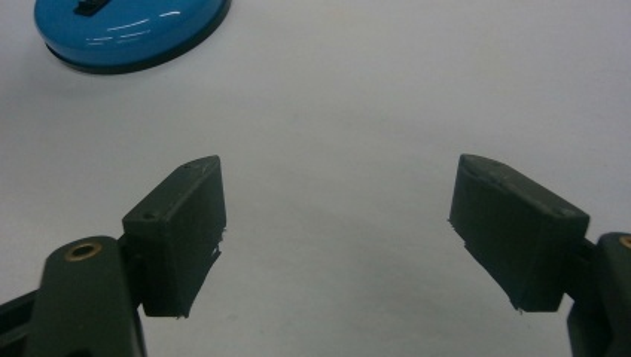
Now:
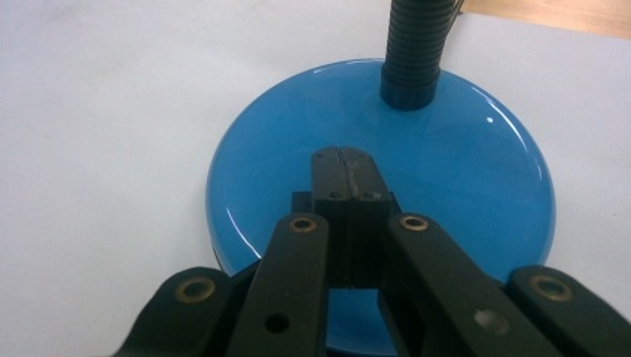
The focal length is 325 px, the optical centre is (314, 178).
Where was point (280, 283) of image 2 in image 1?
on the gripper
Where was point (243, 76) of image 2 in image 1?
out of view
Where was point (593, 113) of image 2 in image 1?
out of view
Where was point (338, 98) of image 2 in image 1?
out of view
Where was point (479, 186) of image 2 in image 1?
out of view
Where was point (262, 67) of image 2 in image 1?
out of view
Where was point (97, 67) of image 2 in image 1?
out of view
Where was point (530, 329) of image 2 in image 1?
on the gripper
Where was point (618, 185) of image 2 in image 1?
out of view
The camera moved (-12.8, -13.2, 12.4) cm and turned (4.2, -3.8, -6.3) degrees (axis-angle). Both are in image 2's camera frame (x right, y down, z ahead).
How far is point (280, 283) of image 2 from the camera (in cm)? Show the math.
Match in image 1: it moves with the camera, so can't triangulate
Estimated depth ≈ 5.5 cm
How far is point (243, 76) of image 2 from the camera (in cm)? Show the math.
Match in image 1: out of view, so can't triangulate
Estimated depth ≈ 20.3 cm
